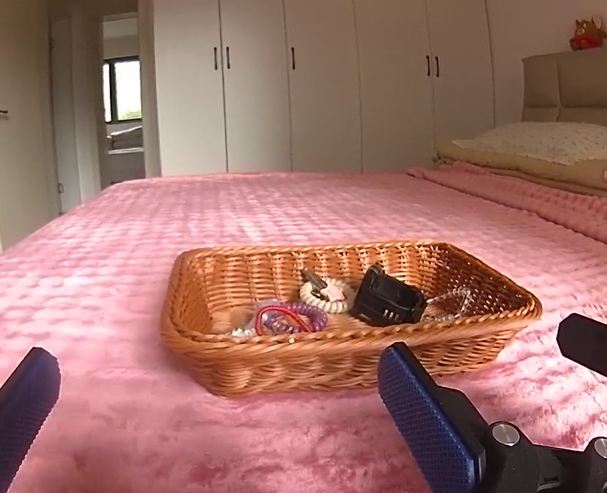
Along the viewing direction, how far away is the point at (214, 1)? Give it in mm.
Answer:
around 1871 mm
Please tell me the depth of the point at (29, 126) as seen from the camera. Give it in mm.
Answer:
around 2158 mm
The point at (0, 329) and the point at (219, 383): which one is nearer to the camera?
Answer:
the point at (219, 383)
Which of the point at (430, 472) and the point at (256, 406) is at the greater distance from the camera?
Answer:
the point at (256, 406)
what's the real distance the point at (214, 1) to the point at (256, 406)
Give it in mm.
Answer:
around 2185 mm
